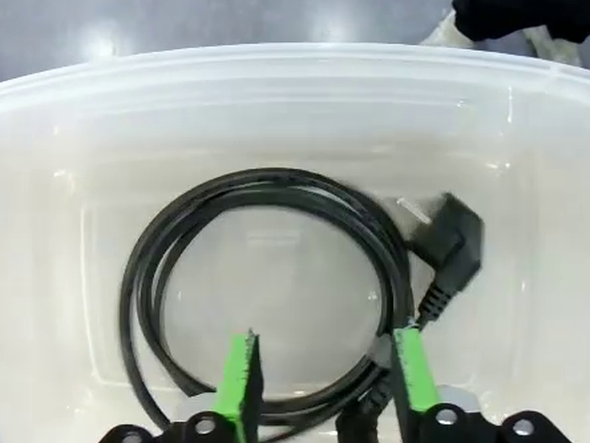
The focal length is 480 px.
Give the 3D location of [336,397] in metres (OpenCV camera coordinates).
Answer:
(0.022, 0.094, 0.247)

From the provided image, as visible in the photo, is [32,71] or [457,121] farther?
[32,71]

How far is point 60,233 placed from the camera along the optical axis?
278mm

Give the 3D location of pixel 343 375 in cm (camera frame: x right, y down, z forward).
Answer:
(2.8, 9.0, 27.0)

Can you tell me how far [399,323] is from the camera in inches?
9.60

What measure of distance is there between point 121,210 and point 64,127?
0.07 meters

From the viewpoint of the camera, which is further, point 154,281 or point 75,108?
point 154,281

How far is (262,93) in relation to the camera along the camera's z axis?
19.2 centimetres

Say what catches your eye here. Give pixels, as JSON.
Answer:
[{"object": "clear plastic bin", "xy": [304, 61]}]

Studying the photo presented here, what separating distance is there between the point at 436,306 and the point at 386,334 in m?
0.03

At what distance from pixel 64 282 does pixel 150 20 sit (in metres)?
1.09

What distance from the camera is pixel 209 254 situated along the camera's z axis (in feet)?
0.90

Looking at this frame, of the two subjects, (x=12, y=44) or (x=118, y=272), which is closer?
(x=118, y=272)

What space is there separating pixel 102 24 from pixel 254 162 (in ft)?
3.85

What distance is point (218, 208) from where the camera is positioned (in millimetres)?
254

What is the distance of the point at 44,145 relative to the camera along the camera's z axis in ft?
0.81

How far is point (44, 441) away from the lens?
0.24 m

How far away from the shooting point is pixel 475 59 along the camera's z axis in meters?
0.16
